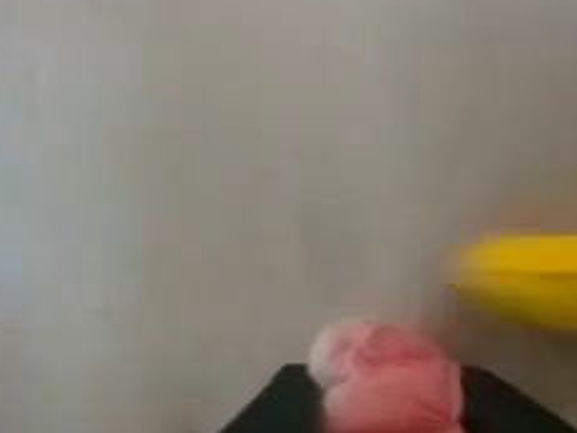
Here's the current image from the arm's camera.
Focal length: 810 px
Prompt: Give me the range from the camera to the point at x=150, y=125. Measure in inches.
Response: roughly 4.6in

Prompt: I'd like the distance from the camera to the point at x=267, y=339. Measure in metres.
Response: roughly 0.115m

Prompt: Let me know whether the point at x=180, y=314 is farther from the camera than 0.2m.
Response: no

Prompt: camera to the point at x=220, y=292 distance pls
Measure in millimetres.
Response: roughly 116mm

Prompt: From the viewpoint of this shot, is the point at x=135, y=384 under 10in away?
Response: yes

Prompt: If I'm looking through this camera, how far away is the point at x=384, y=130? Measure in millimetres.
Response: roughly 107mm

